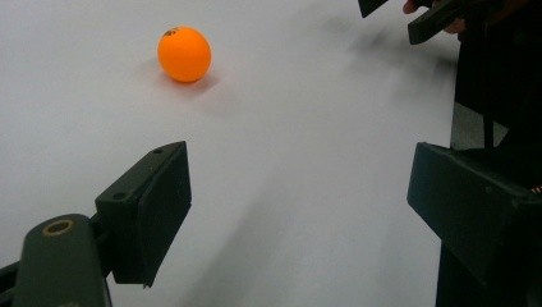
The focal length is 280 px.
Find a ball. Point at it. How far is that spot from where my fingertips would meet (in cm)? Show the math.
Where the fingertips would meet: pixel (295, 158), depth ~ 11.2 cm
Ball: pixel (184, 54), depth ~ 20.0 cm
Forward = object depth - fingertip depth = 20.0 - 11.2 = 8.8 cm
Right of the fingertips ~ -7.2 cm
Down from the fingertips ~ -7.4 cm
Straight-line distance = sqrt(forward**2 + right**2 + down**2) = sqrt(8.8**2 + (-7.2)**2 + (-7.4)**2) = 13.6 cm
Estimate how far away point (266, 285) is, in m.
0.14
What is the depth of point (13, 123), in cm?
17.1
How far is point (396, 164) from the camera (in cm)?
21.5
